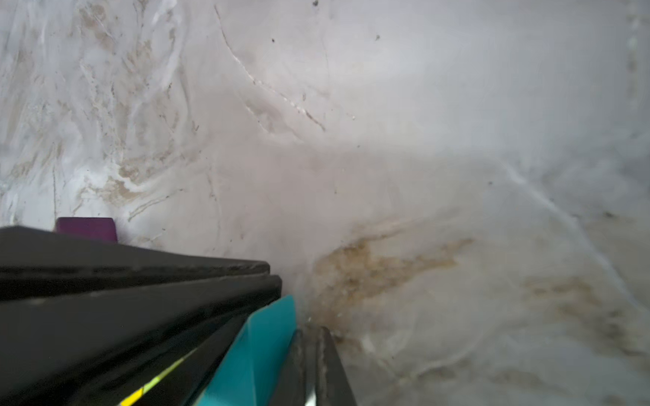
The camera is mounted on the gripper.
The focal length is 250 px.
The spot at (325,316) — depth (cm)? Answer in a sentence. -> The distance between the lens and the spot at (325,316) is 9.8 centimetres.
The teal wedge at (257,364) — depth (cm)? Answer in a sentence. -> The distance between the lens and the teal wedge at (257,364) is 7.8 centimetres.
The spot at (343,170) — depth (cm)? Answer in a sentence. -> The distance between the lens and the spot at (343,170) is 9.9 centimetres.
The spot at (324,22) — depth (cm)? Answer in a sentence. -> The distance between the lens and the spot at (324,22) is 10.6 centimetres.
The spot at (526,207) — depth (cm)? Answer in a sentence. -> The distance between the lens and the spot at (526,207) is 7.6 centimetres.
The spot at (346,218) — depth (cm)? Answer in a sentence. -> The distance between the lens and the spot at (346,218) is 9.7 centimetres.
